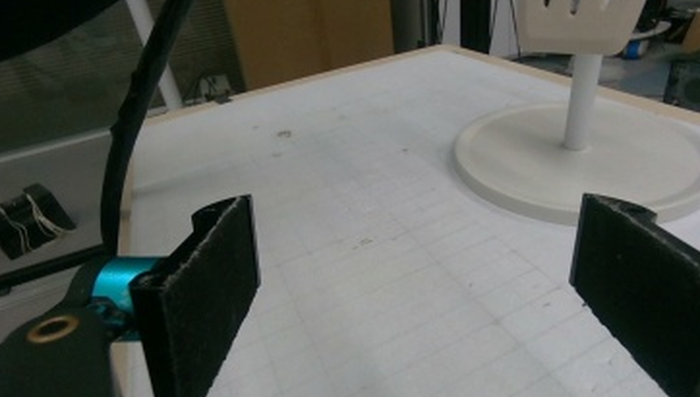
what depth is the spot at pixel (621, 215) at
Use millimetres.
Maybe 82 mm.

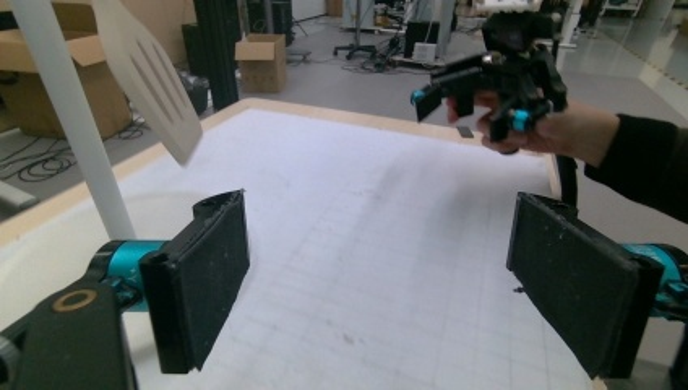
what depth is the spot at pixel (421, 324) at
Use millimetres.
Maybe 271 mm.

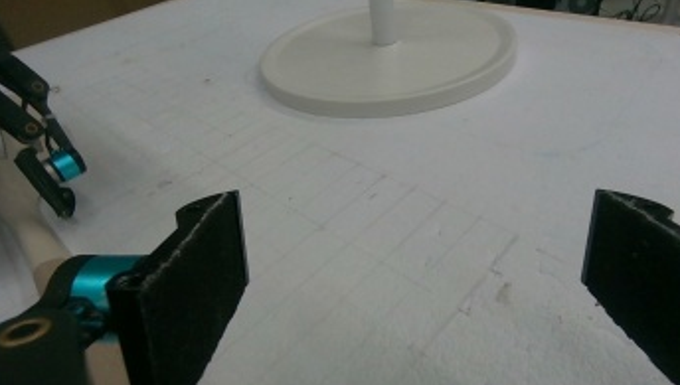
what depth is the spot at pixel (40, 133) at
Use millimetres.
Maybe 229 mm.

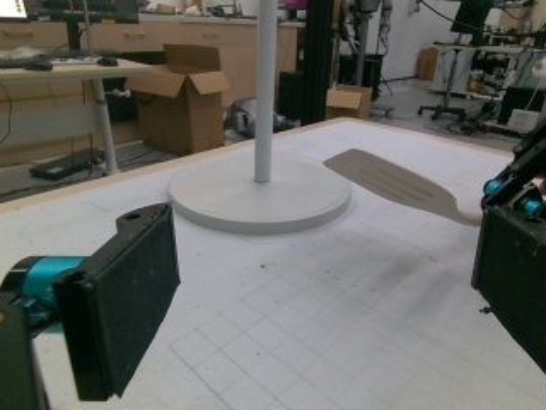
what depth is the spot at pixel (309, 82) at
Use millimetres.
Maybe 1497 mm.

